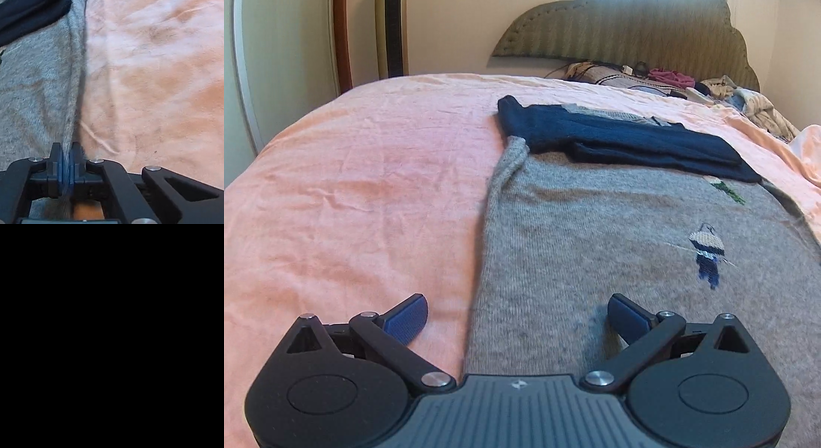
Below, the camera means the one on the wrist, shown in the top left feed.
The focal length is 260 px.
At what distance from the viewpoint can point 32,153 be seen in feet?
0.543

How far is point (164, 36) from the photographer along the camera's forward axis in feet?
0.586

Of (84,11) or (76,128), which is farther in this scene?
(84,11)

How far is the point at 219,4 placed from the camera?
0.170m

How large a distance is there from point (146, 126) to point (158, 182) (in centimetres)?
6.4

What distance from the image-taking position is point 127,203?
7.3 centimetres

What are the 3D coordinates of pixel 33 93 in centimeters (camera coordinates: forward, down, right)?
(21.2, -1.5, -6.6)

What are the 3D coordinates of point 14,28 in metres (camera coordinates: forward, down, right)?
(0.304, -0.106, -0.122)

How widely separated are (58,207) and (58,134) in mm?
58

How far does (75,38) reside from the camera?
226 millimetres

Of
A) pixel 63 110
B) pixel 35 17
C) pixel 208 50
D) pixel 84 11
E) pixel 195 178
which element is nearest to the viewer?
pixel 195 178

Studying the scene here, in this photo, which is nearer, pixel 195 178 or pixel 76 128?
pixel 195 178

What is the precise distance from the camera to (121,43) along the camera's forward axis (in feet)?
0.644

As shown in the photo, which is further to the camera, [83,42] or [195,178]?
[83,42]

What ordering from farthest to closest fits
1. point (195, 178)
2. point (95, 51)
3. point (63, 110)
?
point (95, 51) → point (63, 110) → point (195, 178)

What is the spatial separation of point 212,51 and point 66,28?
6.00 inches

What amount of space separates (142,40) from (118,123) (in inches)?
2.73

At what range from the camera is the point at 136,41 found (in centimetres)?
19.0

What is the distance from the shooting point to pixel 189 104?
140mm

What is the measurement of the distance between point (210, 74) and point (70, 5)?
0.183 m

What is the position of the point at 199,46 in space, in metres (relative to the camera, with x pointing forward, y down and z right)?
(0.157, -0.041, 0.057)

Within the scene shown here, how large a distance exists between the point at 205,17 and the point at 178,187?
13.1 centimetres

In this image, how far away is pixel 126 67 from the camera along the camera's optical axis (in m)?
0.179
